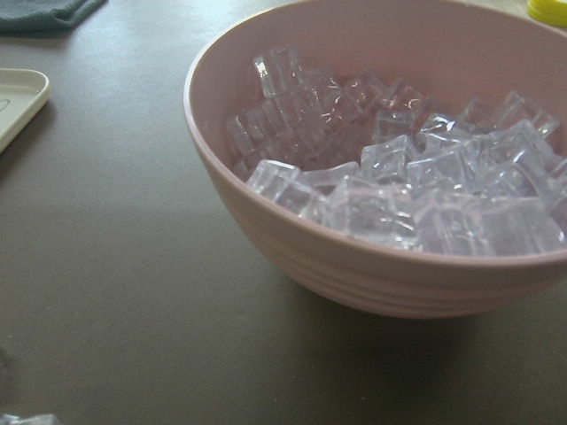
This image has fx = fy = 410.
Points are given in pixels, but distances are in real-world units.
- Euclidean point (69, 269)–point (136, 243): 4 centimeters.
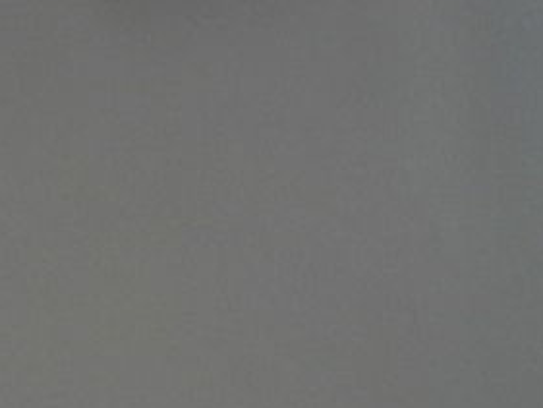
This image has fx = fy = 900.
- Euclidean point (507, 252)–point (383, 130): 7 centimeters.
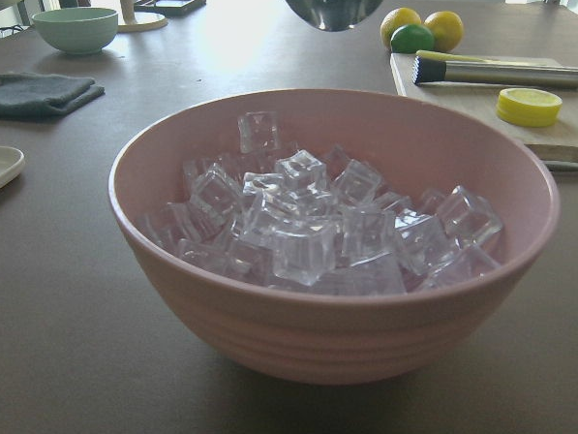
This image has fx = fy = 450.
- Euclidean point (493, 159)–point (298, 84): 41 centimeters.
